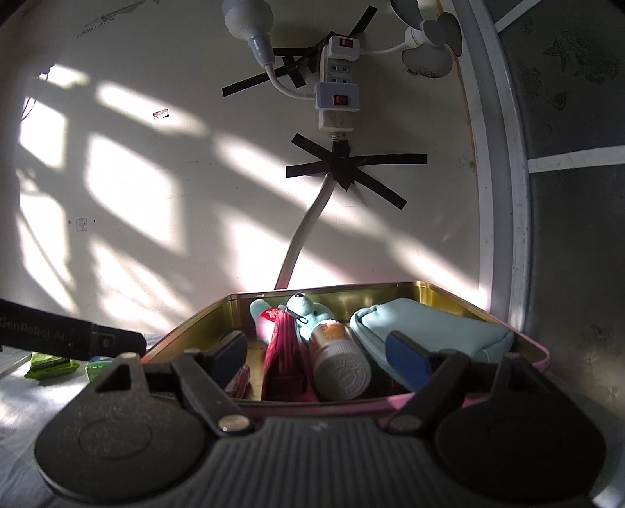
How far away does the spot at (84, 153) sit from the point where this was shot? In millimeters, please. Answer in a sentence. The range from the camera to the spot at (84, 153) is 397 millimetres.
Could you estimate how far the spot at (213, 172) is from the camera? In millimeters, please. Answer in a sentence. Relative to the camera, the spot at (213, 172) sits at a depth of 427 millimetres.
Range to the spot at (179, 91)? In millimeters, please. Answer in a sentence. The range from the camera to the spot at (179, 91) is 396 millimetres.
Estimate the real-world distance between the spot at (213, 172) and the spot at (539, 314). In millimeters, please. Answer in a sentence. From the spot at (213, 172) to the spot at (539, 314) it is 587 millimetres.
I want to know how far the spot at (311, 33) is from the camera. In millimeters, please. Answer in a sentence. The depth of the spot at (311, 33) is 392 millimetres.
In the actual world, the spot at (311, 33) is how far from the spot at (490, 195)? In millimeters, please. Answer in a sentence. The spot at (490, 195) lies at a distance from the spot at (311, 33) of about 424 millimetres.
